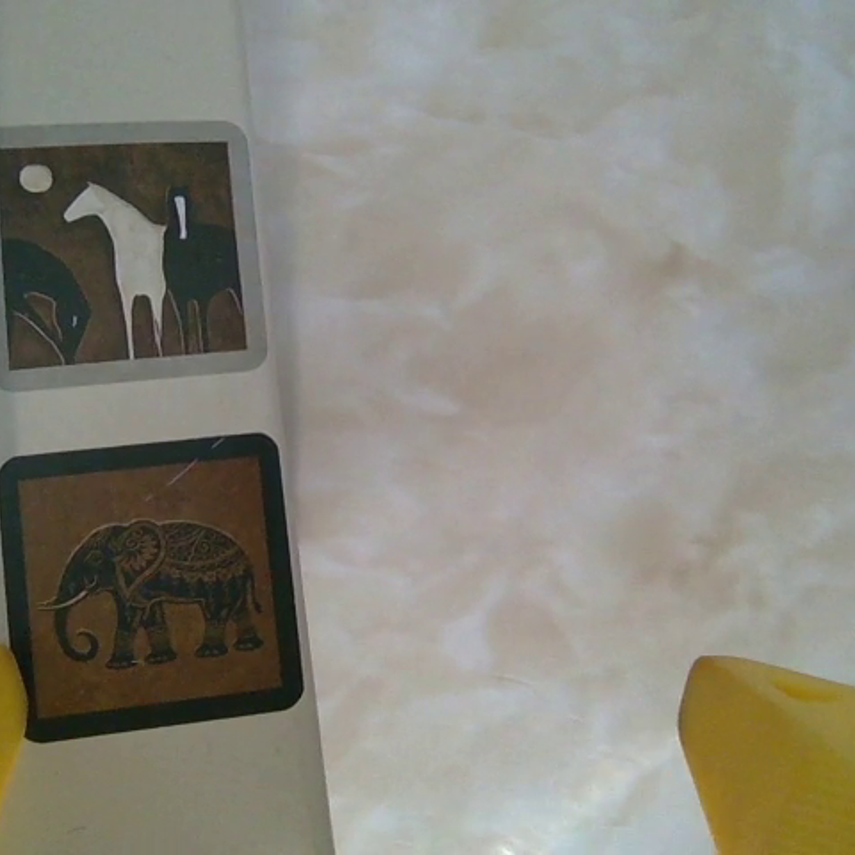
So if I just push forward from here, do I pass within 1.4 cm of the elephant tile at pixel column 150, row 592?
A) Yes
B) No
B)
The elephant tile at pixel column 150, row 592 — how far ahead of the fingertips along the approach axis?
1.2 cm.
